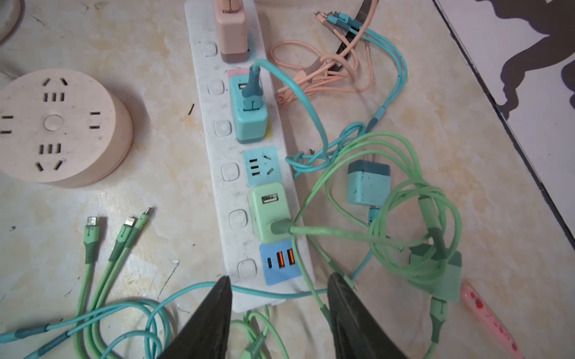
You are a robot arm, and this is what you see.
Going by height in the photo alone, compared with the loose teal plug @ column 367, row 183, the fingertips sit lower.
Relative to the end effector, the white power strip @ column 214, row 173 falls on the left.
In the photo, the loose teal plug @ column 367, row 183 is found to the right of the gripper.
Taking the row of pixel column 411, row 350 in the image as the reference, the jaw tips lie above it.
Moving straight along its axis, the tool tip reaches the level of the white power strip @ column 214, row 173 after 4.2 inches.
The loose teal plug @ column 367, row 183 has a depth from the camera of 8.6 inches.
